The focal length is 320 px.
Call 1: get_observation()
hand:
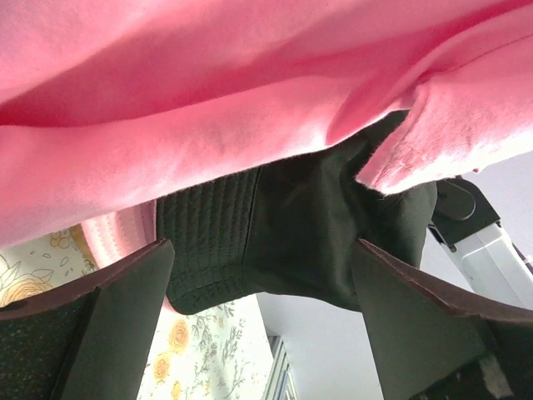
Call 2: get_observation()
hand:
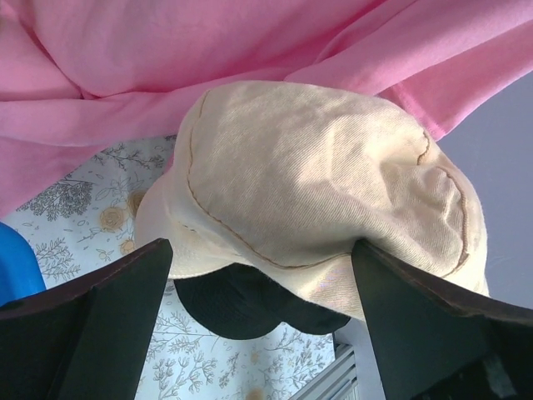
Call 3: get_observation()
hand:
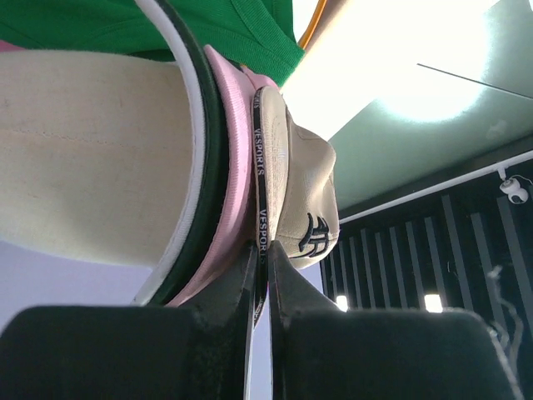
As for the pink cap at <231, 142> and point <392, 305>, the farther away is point <392, 305>.
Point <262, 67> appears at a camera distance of thirty-one centimetres.
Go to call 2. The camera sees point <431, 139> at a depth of seventeen centimetres.
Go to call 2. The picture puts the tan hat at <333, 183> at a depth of fourteen centimetres.
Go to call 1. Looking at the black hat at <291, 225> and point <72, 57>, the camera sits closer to point <72, 57>.
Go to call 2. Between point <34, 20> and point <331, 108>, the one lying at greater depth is point <34, 20>.
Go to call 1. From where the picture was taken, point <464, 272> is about thirty-six centimetres away.
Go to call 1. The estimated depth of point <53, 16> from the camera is ten centimetres.
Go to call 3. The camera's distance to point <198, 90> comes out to twelve centimetres.
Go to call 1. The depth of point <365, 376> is seventy-one centimetres.
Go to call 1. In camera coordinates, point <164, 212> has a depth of nineteen centimetres.
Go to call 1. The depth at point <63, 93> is thirteen centimetres.
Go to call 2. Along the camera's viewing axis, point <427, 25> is nineteen centimetres out.
